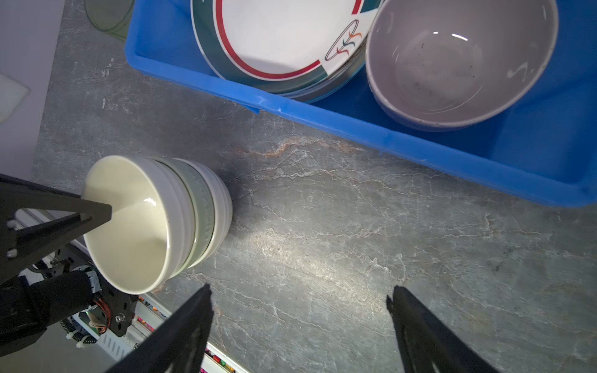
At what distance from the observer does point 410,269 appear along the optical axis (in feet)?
0.718

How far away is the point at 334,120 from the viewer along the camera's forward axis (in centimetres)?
14.2

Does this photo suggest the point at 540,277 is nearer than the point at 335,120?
No

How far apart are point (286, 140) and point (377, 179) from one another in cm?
11.5

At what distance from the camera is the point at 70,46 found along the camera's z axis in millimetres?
385

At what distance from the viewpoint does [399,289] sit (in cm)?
9.1

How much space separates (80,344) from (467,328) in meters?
0.586

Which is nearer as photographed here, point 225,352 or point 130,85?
point 225,352

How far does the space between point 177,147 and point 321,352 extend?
32.0cm

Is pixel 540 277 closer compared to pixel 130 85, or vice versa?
pixel 540 277

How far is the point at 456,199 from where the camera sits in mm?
207

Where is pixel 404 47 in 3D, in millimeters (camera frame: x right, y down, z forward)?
(93, -113, 190)

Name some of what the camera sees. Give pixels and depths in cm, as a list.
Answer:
- top cream bowl (129,219): 23.0 cm
- lilac bowl (452,64): 18.8 cm
- green cup (110,16): 21.9 cm

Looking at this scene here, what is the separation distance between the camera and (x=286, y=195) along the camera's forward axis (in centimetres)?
25.9

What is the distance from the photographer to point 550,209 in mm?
186

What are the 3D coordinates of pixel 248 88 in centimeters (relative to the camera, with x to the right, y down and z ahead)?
(-4.1, -6.6, 16.2)

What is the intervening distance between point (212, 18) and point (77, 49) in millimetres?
348

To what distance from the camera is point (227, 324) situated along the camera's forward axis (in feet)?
0.937
